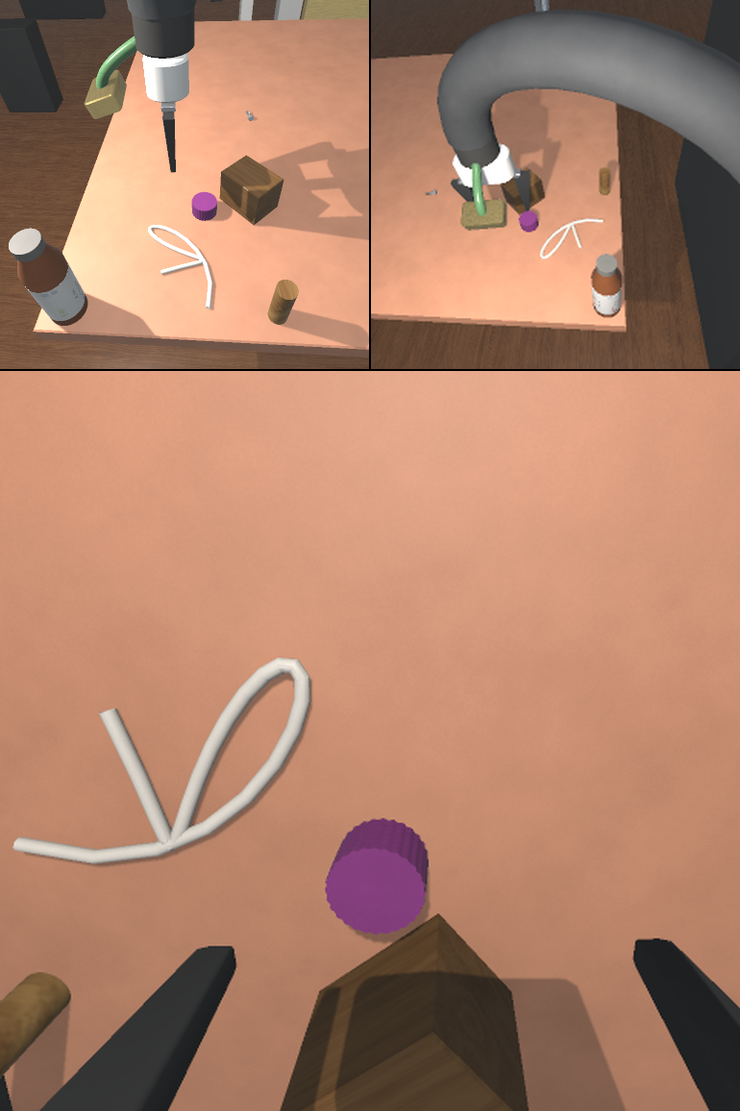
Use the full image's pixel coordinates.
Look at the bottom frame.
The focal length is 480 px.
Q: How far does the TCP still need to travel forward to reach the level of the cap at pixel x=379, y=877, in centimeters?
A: 8.0
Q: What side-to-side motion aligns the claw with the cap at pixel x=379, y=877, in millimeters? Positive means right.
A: -21
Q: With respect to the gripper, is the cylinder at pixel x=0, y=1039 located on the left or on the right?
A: left
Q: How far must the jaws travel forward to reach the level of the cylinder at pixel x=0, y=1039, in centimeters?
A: 7.8
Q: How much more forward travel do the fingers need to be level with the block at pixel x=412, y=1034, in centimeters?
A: 4.6
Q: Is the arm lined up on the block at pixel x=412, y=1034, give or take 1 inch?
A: no
